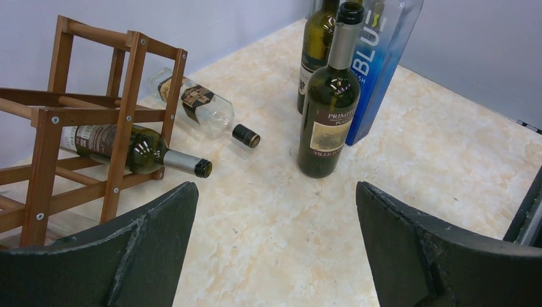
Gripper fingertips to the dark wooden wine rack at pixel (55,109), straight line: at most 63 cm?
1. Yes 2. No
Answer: 1. Yes
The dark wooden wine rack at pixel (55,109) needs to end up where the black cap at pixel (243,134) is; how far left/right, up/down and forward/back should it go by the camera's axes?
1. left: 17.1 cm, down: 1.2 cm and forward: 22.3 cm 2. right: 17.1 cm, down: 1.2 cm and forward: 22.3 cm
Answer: 2. right: 17.1 cm, down: 1.2 cm and forward: 22.3 cm
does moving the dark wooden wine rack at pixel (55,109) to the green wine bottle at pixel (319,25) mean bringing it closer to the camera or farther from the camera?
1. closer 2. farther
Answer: 2. farther
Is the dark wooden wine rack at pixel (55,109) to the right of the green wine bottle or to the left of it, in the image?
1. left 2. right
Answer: 1. left
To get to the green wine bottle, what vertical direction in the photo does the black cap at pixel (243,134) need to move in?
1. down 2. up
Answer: 2. up
